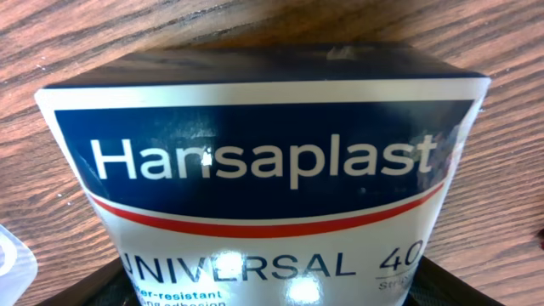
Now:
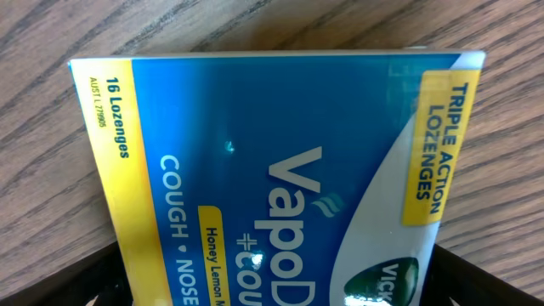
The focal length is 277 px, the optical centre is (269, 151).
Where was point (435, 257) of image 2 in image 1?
on the gripper
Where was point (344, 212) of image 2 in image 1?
moved
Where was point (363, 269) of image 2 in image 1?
out of view
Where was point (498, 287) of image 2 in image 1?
on the gripper
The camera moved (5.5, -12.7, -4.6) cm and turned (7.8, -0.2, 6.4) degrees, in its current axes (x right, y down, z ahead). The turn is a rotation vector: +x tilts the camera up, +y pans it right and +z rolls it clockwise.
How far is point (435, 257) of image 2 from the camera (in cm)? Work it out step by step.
In image 1: it moves with the camera, so can't triangulate
Depth by eye ≈ 7.7 cm
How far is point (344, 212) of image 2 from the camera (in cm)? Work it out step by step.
In image 1: it moved, so can't triangulate
Depth by eye ≈ 6.2 cm
